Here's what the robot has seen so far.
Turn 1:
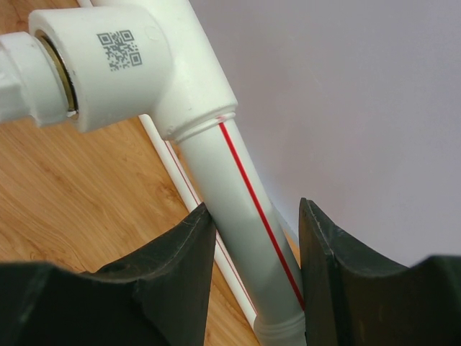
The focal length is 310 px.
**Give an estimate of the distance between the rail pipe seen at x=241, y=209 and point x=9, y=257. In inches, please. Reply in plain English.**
Looks like 15.4 inches.

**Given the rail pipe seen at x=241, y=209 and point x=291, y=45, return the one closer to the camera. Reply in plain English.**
The rail pipe seen at x=241, y=209, it seems.

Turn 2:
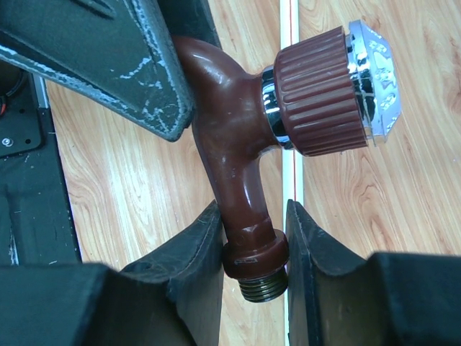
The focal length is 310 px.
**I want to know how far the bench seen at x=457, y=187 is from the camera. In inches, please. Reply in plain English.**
That's 15.5 inches.

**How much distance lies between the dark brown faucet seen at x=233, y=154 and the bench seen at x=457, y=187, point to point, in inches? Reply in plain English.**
It comes to 16.7 inches.

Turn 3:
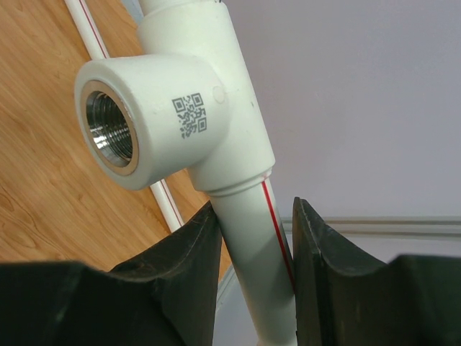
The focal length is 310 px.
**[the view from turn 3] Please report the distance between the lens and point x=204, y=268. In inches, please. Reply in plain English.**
About 3.9 inches.

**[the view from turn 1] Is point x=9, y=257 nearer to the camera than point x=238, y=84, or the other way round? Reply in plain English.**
Pretty sure it's point x=9, y=257.

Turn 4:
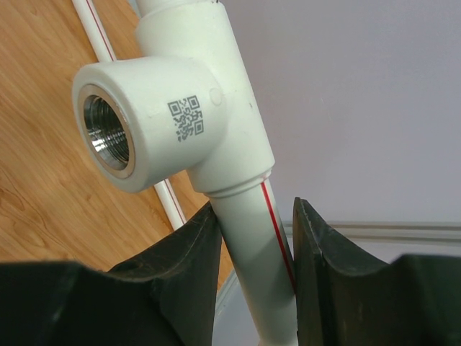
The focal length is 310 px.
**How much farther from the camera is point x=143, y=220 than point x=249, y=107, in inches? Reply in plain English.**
It's 15.9 inches deeper.

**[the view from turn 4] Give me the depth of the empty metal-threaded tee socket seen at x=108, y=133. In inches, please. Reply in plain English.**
Looks like 3.9 inches.

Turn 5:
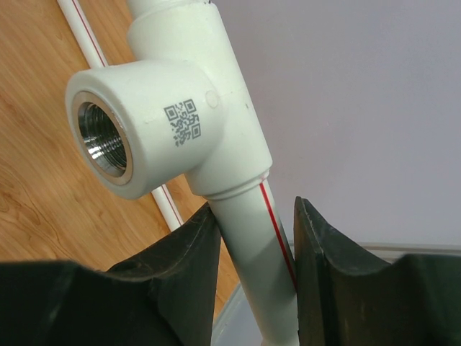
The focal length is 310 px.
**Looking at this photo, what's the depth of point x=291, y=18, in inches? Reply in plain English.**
Roughly 17.4 inches.

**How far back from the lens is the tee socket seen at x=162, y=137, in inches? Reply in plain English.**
The camera is 3.4 inches from the tee socket seen at x=162, y=137.

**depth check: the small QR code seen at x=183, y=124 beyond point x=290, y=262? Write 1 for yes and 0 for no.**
0

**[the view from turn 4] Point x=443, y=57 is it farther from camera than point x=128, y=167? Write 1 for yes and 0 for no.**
1

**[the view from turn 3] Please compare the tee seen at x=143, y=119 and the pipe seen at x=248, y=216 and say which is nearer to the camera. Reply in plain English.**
It's the tee.

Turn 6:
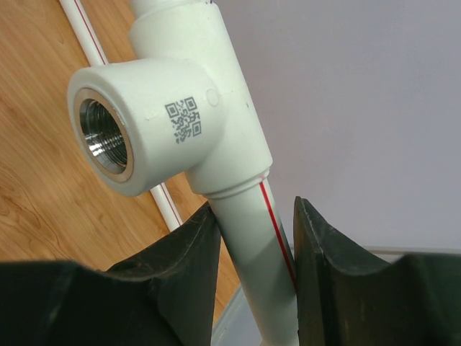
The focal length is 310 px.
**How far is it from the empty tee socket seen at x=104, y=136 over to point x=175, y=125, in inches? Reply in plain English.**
My estimate is 1.0 inches.

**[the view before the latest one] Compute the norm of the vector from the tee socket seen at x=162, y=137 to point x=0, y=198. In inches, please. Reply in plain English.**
Somewhere around 15.6 inches.

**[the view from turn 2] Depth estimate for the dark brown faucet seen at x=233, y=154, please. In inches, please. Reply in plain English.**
4.1 inches or so.

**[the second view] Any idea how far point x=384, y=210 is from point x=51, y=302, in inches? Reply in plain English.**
About 16.5 inches apart.

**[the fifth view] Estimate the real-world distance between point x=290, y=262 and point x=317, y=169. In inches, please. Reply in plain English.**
It comes to 18.6 inches.

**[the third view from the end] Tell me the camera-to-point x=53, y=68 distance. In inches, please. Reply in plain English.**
Somewhere near 17.3 inches.

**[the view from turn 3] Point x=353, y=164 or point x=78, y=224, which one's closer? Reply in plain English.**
It's point x=78, y=224.

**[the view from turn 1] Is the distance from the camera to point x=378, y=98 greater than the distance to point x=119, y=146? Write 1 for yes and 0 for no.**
0

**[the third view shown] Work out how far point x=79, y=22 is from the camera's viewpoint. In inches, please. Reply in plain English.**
The camera is 17.9 inches from point x=79, y=22.

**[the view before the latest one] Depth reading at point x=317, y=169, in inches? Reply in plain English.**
Estimated at 22.7 inches.

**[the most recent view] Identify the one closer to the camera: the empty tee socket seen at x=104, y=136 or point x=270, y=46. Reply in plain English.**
The empty tee socket seen at x=104, y=136, by the look of it.

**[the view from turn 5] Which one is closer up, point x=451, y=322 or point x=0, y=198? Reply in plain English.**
That's point x=451, y=322.

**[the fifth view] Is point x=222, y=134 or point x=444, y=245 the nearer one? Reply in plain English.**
I'd say point x=222, y=134.

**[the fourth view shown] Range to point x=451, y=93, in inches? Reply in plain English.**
I'd say 15.2 inches.

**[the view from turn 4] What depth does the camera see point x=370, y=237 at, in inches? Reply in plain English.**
Depth: 23.5 inches.

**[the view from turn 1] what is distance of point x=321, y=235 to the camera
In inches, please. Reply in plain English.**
The camera is 3.7 inches from point x=321, y=235.

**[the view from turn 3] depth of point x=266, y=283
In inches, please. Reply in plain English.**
Point x=266, y=283 sits about 5.0 inches away.

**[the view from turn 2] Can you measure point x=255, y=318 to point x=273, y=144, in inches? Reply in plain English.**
About 12.8 inches, straight-line.

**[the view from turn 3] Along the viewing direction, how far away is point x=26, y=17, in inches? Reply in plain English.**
The depth is 16.6 inches.

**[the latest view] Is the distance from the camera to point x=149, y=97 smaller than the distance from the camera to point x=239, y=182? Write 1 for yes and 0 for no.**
1

